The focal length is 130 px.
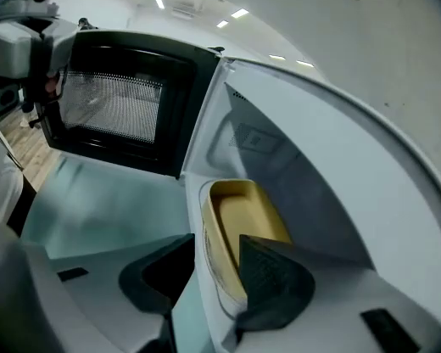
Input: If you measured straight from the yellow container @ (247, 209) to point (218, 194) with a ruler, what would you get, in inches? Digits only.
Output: 2.3
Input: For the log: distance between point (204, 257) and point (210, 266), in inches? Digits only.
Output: 0.7
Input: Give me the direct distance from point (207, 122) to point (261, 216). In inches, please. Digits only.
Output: 7.0
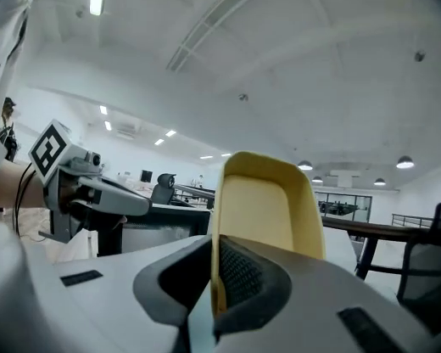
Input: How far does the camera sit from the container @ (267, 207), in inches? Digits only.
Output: 6.1
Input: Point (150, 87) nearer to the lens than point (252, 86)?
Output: Yep
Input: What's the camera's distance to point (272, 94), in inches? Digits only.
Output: 92.9
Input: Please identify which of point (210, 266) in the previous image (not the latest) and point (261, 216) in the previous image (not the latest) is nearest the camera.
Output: point (210, 266) in the previous image (not the latest)
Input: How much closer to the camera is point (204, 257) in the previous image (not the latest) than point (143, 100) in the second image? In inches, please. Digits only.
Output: 72.2
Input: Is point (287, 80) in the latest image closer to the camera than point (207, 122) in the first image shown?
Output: Nope
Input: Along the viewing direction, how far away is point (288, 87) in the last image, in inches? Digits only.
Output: 83.1
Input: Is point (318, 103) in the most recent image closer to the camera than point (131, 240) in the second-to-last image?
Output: Nope
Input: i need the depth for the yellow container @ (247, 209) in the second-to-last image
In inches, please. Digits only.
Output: 8.7
